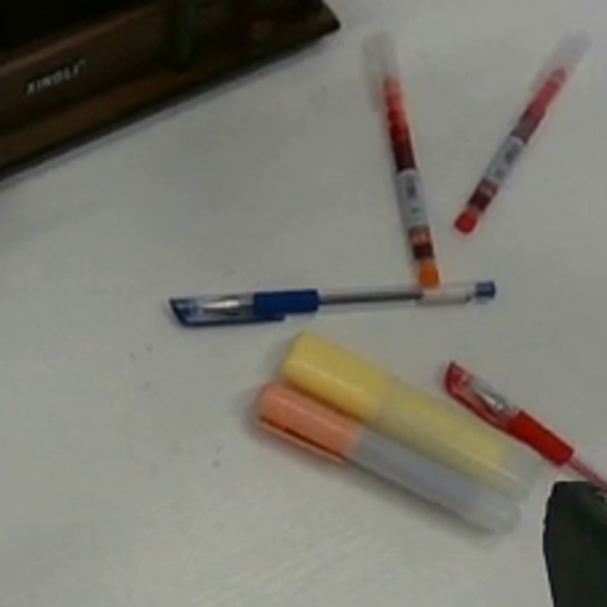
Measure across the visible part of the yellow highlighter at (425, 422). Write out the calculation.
Actual span: about 11.8 cm
Edge pixels: (286, 353), (532, 476)
Span in pixels = sqrt((532 - 286)^2 + (476 - 353)^2) = 275 px
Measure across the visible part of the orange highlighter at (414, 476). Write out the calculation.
Actual span: about 11.7 cm
Edge pixels: (257, 398), (513, 526)
Span in pixels = sqrt((513 - 257)^2 + (526 - 398)^2) = 286 px
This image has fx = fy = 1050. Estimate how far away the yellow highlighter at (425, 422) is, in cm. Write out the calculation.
Distance from the camera = focal length * actual span / span in pixels = 1050 * 11.8 / 275 = 45.1 cm
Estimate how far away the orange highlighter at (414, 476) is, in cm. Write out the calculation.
Distance from the camera = focal length * actual span / span in pixels = 1050 * 11.7 / 286 = 43.0 cm
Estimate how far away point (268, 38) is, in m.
0.499
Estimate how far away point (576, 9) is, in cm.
55.9
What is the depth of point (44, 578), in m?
0.408
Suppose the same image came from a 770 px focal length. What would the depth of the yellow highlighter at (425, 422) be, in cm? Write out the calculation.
Distance from the camera = focal length * actual span / span in pixels = 770 * 11.8 / 275 = 33.0 cm
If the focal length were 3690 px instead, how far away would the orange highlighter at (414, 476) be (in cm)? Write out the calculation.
Distance from the camera = focal length * actual span / span in pixels = 3690 * 11.7 / 286 = 151.0 cm
